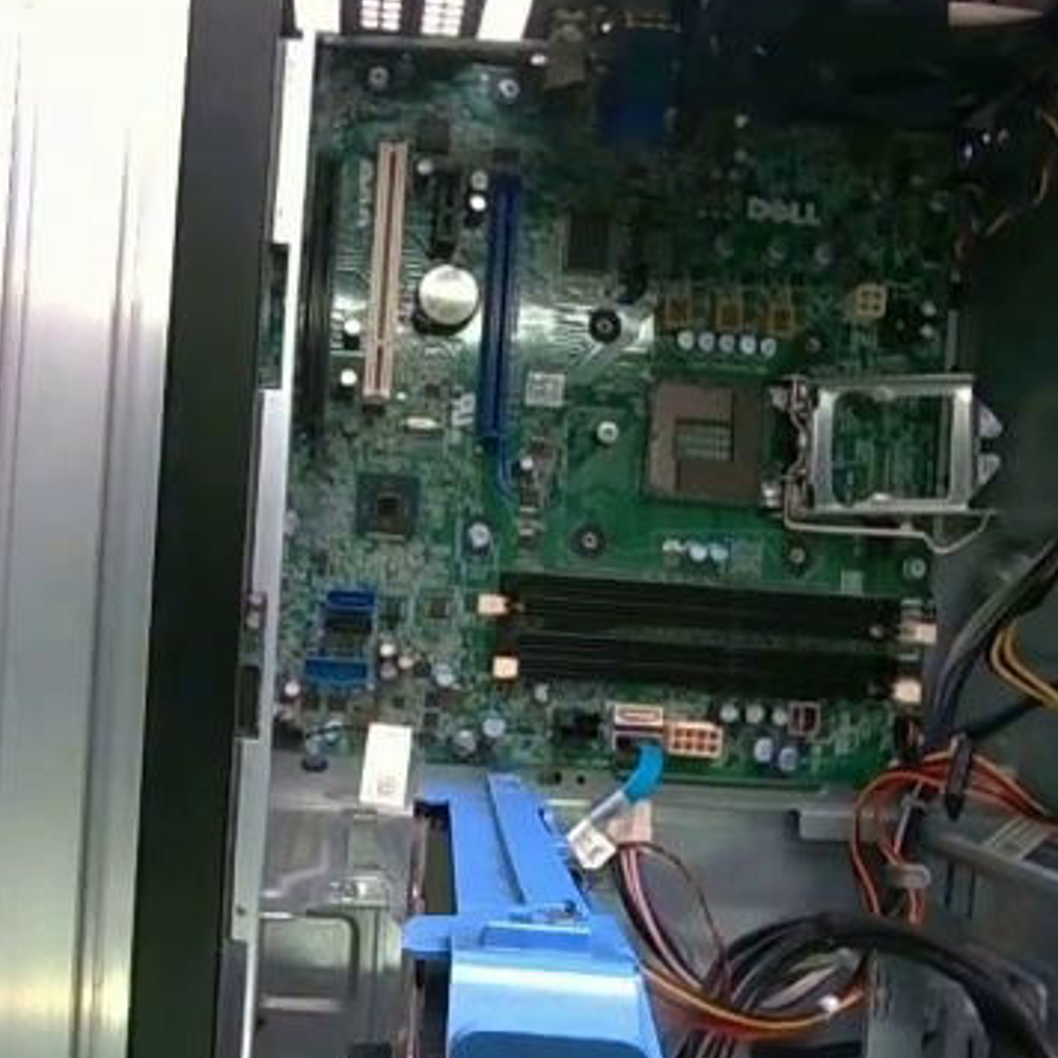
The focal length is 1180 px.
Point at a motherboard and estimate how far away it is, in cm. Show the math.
Location: (575, 301)
Endpoints: (600, 766), (633, 27)
Apparent size = √((633 - 600)² + (766 - 27)²) = 740 px
Physical size ≈ 24.7 cm
Depth = focal length × physical size / apparent size = 1180 × 24.7 / 740 = 39.4 cm
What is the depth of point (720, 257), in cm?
41.4
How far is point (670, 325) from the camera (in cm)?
40.9
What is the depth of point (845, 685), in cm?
41.7
